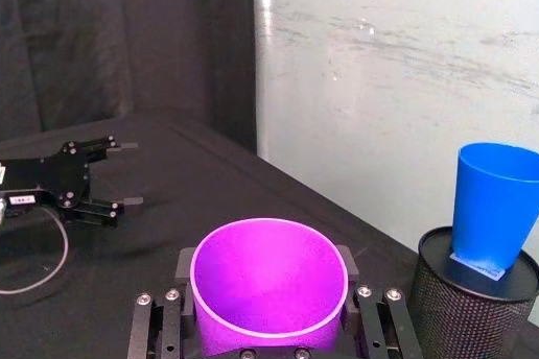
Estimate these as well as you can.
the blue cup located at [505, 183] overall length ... 9.7 centimetres
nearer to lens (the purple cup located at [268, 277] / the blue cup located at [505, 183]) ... the purple cup
